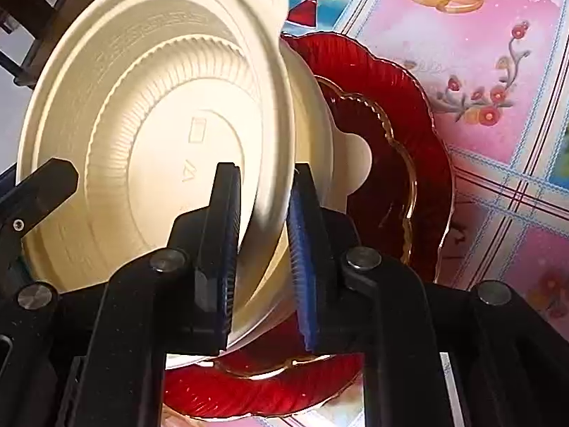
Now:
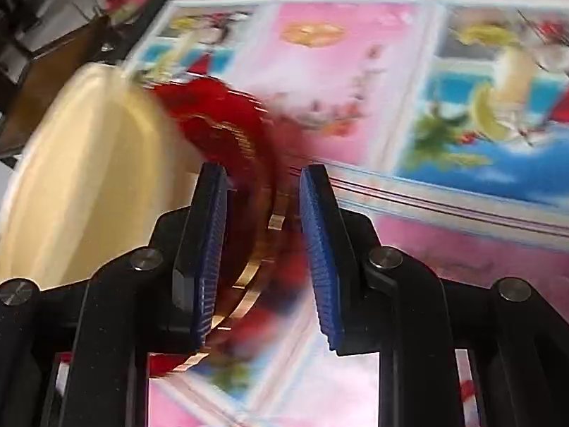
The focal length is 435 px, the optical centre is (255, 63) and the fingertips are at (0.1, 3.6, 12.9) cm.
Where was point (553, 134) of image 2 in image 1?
out of view
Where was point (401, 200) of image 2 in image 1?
[552, 211]
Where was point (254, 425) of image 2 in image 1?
out of view
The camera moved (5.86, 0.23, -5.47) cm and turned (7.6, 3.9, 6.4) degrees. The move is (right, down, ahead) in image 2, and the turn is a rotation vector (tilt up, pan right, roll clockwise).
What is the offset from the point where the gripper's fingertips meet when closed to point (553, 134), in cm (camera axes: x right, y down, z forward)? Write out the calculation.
Match in image 1: out of view, so can't triangulate
Depth ≈ 18.9 cm
Right of the camera ≈ 15.8 cm
Down from the camera ≈ 3.7 cm
From the fingertips = (right, down, depth) − fingertips = (15.8, 3.7, 18.9) − (0.1, 3.6, 12.9) = (15.7, 0.1, 6.0) cm
Between the fingers? no
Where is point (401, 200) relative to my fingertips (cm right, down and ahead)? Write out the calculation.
Match in image 1: (552, 211)
Lens distortion: too large to triangulate
Depth ≈ 21.6 cm
Right of the camera ≈ 7.8 cm
Down from the camera ≈ 7.3 cm
From the fingertips = (right, down, depth) − fingertips = (7.8, 7.3, 21.6) − (0.1, 3.6, 12.9) = (7.7, 3.7, 8.7) cm
Between the fingers? no
